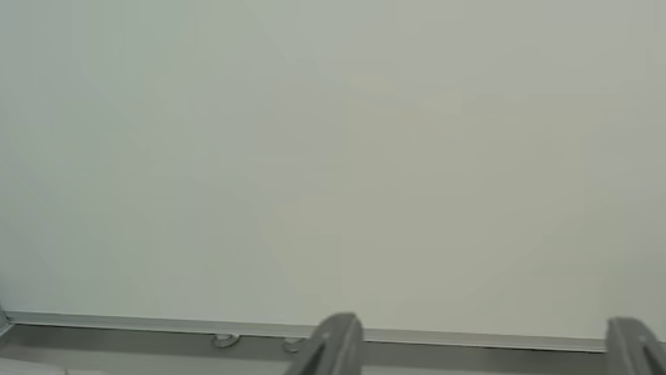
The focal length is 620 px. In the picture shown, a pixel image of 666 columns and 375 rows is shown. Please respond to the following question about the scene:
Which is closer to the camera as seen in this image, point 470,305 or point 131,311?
point 470,305

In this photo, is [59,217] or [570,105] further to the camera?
[59,217]

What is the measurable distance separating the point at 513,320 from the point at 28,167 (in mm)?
566

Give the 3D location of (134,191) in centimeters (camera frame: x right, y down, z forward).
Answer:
(-21.2, 0.7, 73.7)

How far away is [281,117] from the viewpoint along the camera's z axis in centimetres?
65.2

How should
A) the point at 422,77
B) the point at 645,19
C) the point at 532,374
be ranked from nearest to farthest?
1. the point at 645,19
2. the point at 422,77
3. the point at 532,374

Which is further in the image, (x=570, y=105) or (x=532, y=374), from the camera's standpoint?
(x=532, y=374)

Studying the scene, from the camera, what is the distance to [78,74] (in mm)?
693

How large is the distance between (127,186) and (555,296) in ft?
1.596

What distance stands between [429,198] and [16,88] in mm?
437

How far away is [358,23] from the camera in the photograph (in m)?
0.592

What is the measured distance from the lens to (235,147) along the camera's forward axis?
0.681m

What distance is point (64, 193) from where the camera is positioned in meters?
0.764

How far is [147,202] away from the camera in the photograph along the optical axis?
74.0 centimetres

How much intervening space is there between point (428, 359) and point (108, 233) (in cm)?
40.9

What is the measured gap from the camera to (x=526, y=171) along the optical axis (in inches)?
23.62

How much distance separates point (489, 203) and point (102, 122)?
0.411 meters

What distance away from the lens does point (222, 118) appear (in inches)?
26.44

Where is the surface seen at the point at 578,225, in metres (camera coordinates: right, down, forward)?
(0.251, 0.036, 0.604)

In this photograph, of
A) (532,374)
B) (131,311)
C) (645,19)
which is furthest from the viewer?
(131,311)

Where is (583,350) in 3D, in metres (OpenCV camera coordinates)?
(0.288, 0.187, 0.662)

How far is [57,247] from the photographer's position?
803 millimetres

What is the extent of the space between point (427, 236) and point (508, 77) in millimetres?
190
